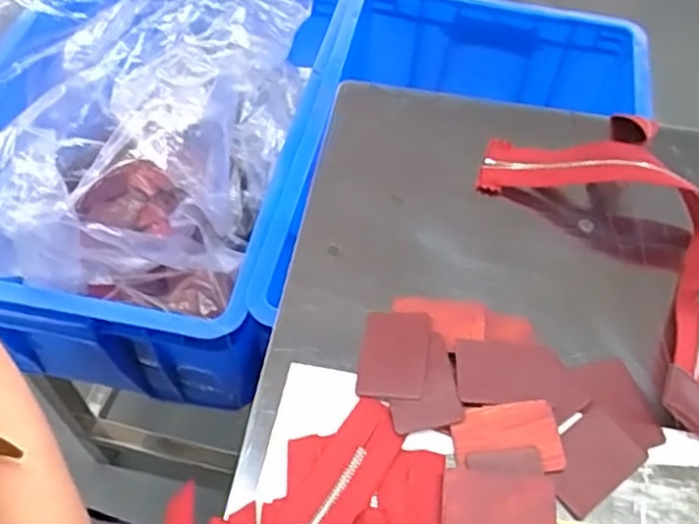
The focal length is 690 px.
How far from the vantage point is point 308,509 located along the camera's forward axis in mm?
316

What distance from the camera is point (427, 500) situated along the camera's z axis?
0.321 metres

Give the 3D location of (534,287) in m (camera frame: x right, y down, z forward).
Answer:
(0.108, 0.015, 0.398)

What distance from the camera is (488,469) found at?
1.075 feet

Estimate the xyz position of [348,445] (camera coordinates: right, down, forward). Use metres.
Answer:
(-0.001, 0.090, 0.338)

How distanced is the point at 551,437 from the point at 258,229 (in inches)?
15.84

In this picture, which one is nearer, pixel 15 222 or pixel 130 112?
pixel 15 222

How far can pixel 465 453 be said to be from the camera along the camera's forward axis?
0.334m

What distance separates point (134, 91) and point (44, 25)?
0.098 metres

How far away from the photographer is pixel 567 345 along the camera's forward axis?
37.4 cm

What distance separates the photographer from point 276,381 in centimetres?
36.5

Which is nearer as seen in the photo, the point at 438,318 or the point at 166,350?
the point at 438,318

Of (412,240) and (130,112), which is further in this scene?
(130,112)

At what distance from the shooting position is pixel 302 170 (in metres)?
0.662

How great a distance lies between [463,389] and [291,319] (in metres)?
0.102

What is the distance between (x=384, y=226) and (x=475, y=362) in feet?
0.346

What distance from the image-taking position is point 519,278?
402 millimetres

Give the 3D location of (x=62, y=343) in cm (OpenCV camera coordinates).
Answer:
(-26.0, 7.4, 63.9)

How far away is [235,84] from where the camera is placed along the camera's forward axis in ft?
2.248

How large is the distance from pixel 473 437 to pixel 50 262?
39.7 centimetres

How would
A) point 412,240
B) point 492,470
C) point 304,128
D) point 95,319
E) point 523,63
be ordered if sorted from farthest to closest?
point 523,63, point 304,128, point 95,319, point 412,240, point 492,470

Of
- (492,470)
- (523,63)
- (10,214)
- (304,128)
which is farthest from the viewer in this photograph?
(523,63)

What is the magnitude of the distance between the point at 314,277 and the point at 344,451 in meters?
0.107
